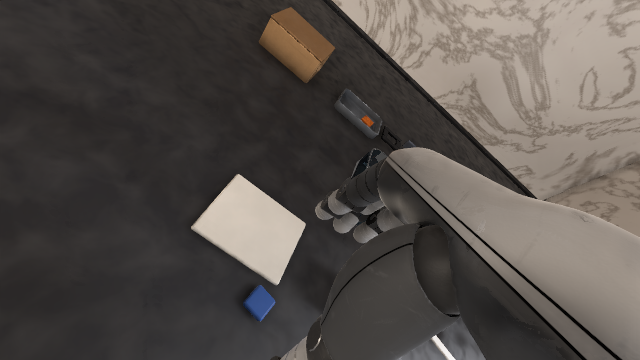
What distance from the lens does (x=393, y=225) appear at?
252mm

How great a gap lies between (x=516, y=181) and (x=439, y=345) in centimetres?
98.0

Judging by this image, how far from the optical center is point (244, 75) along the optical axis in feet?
1.629

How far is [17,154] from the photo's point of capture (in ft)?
0.828

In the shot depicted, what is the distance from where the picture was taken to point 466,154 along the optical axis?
3.213 ft

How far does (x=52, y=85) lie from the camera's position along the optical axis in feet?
0.985

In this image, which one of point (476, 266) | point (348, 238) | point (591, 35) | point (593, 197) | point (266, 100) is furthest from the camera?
point (593, 197)

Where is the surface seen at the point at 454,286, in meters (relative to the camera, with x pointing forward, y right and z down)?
(0.086, 0.042, 0.033)

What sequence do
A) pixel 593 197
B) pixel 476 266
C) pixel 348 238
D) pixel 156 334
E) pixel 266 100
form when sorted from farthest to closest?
1. pixel 593 197
2. pixel 266 100
3. pixel 348 238
4. pixel 156 334
5. pixel 476 266

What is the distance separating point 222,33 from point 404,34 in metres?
0.821

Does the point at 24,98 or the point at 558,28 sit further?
the point at 558,28

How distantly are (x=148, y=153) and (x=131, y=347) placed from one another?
19.9 cm

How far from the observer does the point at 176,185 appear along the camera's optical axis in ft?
1.057

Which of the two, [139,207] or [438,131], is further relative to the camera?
[438,131]

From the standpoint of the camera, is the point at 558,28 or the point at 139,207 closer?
the point at 139,207

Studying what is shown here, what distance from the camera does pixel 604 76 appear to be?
3.207ft

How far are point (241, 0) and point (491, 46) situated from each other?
0.911 meters

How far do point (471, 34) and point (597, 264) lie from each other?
1.216 m

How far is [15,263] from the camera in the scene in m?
0.217

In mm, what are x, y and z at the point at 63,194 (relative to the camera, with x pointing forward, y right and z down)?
(257, -239, 13)

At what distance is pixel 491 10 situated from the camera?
3.153 ft

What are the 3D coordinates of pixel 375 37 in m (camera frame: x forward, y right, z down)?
(1.125, 0.226, -0.581)

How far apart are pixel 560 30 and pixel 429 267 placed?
4.167 feet
